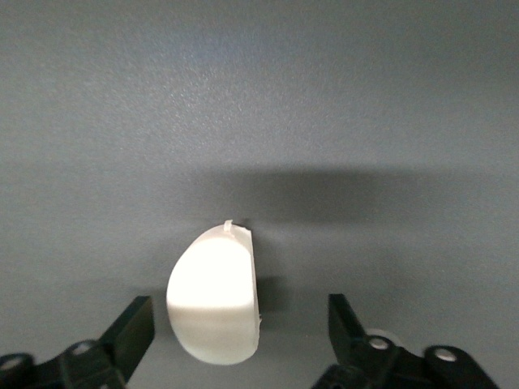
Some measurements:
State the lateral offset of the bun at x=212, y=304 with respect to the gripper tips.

It comes to 1.1 centimeters to the left.

